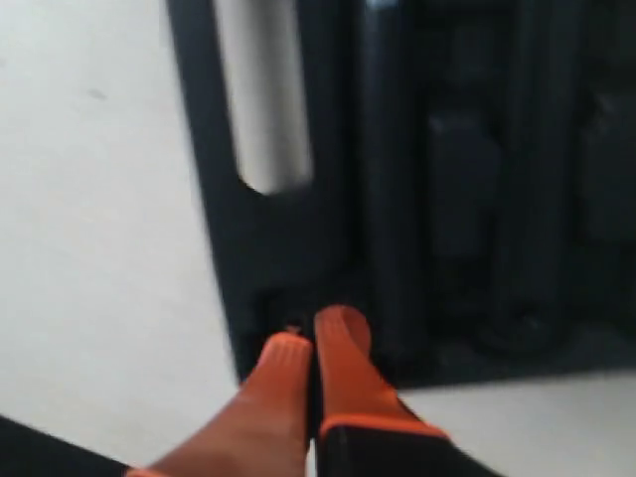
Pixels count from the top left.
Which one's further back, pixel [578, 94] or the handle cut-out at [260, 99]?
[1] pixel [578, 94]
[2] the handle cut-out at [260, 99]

[2] the handle cut-out at [260, 99]

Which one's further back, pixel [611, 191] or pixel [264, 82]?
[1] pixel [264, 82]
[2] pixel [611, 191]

[1] pixel [264, 82]

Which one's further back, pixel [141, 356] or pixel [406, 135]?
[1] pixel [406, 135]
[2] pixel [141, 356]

[2] pixel [141, 356]

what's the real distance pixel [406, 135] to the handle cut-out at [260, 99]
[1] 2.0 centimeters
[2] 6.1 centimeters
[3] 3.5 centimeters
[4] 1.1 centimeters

[2] 6.1 centimeters

